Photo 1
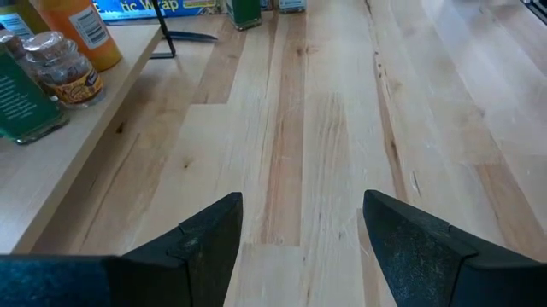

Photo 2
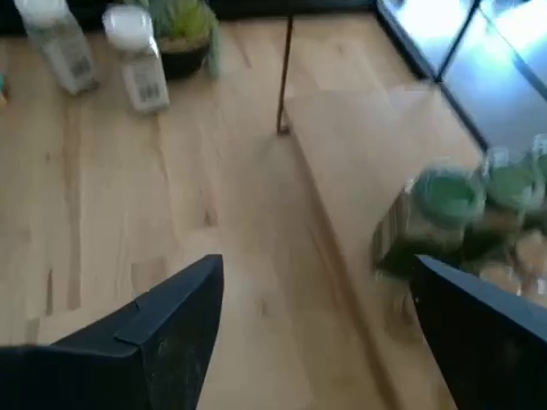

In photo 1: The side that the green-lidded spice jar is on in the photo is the left.
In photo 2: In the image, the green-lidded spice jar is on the right.
